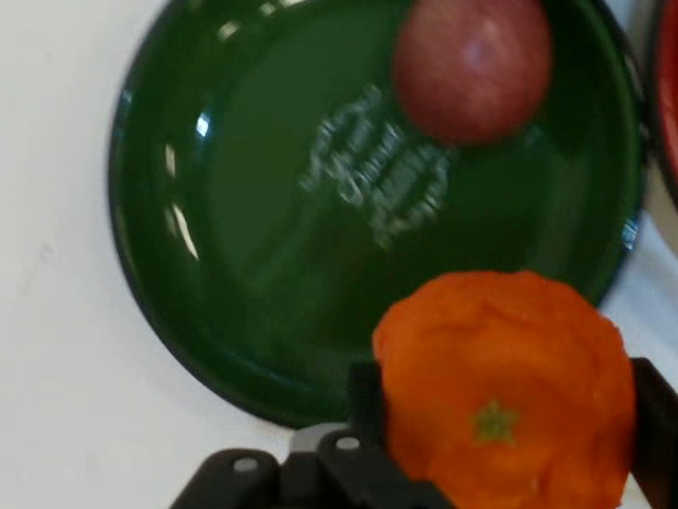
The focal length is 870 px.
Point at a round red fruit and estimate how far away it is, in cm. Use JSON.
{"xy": [471, 55], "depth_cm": 31.4}
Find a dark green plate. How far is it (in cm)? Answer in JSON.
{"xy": [237, 223], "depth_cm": 39.5}
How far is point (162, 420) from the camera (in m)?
0.407
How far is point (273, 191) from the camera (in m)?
0.391
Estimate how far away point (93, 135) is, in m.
0.420
